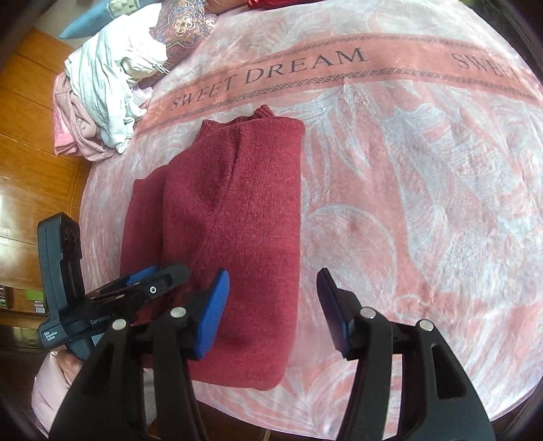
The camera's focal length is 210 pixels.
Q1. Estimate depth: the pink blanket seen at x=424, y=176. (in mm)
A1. approximately 156 mm

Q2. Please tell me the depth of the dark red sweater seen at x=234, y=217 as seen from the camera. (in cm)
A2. approximately 17.4 cm

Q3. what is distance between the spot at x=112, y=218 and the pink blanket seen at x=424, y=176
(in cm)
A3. approximately 61.3 cm

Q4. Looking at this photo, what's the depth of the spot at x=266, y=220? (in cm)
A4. approximately 17.3 cm

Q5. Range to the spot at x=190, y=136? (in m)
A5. approximately 0.328 m

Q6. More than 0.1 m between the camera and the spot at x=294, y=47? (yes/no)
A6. yes

